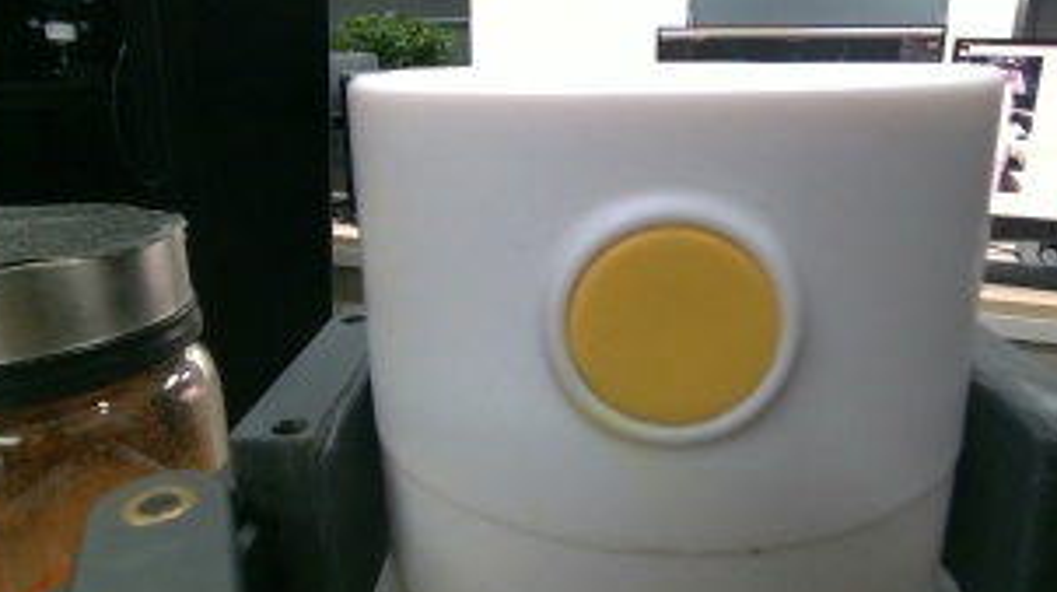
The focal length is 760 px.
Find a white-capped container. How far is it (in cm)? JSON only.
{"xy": [673, 239], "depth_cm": 5.7}
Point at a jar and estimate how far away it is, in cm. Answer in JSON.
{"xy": [29, 390], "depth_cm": 15.9}
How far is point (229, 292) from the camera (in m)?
1.352
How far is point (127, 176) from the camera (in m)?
1.352
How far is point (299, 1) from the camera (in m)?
1.315
